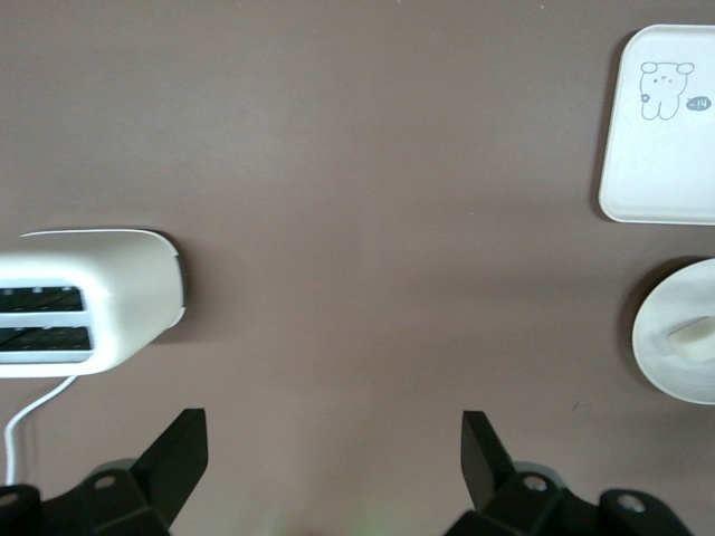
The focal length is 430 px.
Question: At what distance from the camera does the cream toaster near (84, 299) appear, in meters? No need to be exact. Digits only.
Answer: 0.42

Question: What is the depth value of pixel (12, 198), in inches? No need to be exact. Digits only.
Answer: 22

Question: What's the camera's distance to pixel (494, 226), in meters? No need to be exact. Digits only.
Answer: 0.55

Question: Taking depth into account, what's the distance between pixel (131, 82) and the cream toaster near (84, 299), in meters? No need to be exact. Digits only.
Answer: 0.27

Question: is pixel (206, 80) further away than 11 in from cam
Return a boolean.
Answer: True

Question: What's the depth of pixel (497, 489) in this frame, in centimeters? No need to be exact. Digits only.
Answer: 11

